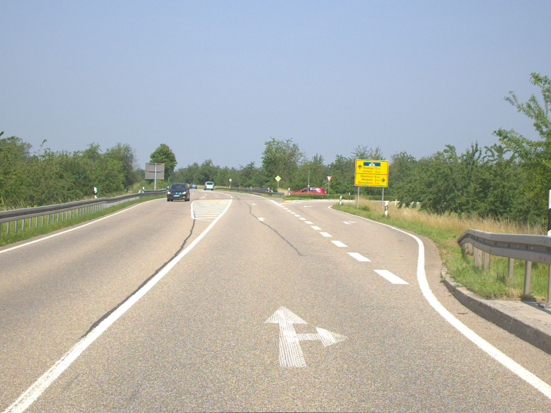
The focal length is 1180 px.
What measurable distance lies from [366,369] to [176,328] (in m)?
2.87

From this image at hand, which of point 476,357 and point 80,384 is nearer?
point 80,384

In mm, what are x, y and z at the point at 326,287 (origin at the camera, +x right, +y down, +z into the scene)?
(735, 1154, 17002)

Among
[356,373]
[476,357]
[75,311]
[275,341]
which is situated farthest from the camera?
[75,311]

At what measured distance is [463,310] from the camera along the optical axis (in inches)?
560

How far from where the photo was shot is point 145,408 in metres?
7.85

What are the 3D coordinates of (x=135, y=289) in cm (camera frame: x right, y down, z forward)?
(-188, 111, 1587)

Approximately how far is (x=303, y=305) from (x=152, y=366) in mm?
5101

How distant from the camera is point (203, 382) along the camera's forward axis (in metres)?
8.85

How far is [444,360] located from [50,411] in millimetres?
3844

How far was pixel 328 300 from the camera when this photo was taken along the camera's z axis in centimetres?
1499

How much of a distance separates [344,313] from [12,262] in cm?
936

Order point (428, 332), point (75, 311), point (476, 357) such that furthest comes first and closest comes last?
point (75, 311), point (428, 332), point (476, 357)

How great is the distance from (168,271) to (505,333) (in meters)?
7.92

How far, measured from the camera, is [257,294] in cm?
1568

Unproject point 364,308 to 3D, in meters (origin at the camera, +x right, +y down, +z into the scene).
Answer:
(1.06, 1.22, 14.17)

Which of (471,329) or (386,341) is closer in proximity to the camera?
(386,341)

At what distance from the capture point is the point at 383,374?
925 cm

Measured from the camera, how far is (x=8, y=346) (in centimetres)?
1042

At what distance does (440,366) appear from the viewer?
32.3 feet

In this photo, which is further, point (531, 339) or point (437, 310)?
point (437, 310)

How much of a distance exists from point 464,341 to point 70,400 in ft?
15.3

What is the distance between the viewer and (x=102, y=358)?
9.76m
